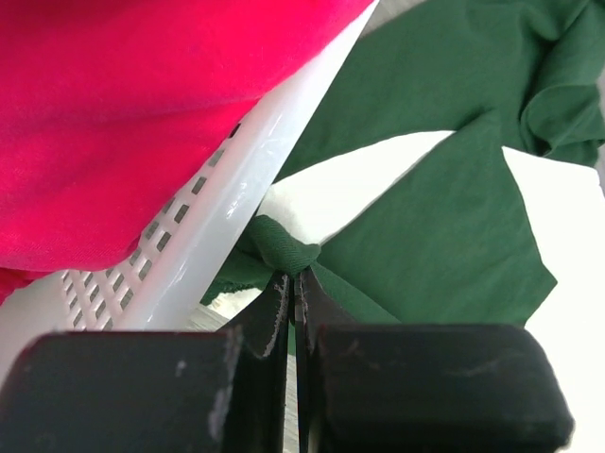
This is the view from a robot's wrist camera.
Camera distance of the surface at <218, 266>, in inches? The camera is 4.5in from the surface at <218, 266>.
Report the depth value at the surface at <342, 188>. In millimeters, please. The camera is 234mm from the surface at <342, 188>.
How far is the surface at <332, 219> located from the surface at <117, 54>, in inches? About 6.5in.
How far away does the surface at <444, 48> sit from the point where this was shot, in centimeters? That's 25.3cm.
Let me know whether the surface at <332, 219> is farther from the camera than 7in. yes
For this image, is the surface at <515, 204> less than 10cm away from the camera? no
